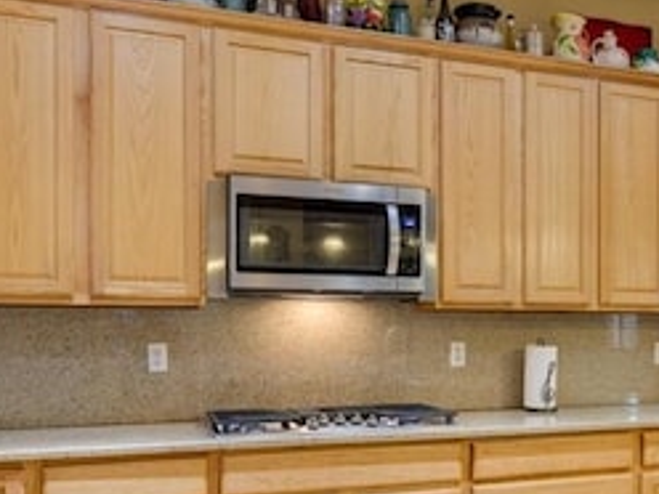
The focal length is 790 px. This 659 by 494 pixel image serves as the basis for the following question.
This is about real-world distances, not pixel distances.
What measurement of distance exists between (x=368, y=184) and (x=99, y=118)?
981 mm

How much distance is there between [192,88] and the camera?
121 inches

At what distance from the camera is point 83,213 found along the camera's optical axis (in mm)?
2953

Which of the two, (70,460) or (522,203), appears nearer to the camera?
(70,460)

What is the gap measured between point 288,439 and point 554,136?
1.74 metres

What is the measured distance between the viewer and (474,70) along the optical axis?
3.35 m

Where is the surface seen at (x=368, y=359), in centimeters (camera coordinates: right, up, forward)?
(18, -50, 344)

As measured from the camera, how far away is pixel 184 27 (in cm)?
309

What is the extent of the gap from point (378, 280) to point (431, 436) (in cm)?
65

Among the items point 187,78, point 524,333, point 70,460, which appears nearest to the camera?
point 70,460

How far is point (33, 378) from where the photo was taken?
3.13m

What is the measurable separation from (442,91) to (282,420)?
1.48 meters

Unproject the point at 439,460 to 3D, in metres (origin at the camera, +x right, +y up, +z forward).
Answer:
(0.42, -0.81, 2.90)

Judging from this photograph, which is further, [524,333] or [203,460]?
[524,333]

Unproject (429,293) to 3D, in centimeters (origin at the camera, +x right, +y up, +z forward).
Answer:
(42, -20, 321)

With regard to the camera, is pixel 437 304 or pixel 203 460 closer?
pixel 203 460

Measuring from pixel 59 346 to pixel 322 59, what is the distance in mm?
1481

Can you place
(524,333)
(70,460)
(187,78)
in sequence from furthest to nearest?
(524,333) > (187,78) > (70,460)

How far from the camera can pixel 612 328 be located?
3.77 meters

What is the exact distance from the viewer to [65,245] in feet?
9.59

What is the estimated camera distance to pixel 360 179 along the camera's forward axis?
10.5 ft

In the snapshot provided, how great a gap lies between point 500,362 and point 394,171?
1.06m

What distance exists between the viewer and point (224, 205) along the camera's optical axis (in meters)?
3.02
